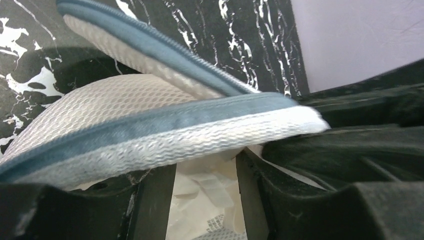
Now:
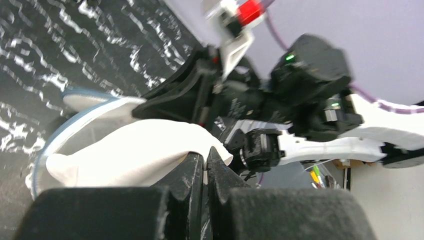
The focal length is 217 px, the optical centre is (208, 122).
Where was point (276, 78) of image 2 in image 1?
moved
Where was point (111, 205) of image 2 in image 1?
on the gripper
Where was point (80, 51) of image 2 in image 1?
out of view
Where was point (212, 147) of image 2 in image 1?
moved
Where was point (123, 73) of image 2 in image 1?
[206, 13]
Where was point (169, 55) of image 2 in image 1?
[261, 15]
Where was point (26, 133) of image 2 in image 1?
[23, 48]
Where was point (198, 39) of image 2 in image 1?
[293, 10]
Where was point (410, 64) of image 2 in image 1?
out of view
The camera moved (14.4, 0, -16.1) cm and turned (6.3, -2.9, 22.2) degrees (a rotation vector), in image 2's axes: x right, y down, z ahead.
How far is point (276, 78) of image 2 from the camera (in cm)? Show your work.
In image 1: it moved, so can't triangulate
Estimated depth ≈ 23.6 cm
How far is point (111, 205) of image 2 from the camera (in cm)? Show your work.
In image 1: it moves with the camera, so can't triangulate
Estimated depth ≈ 3.2 cm
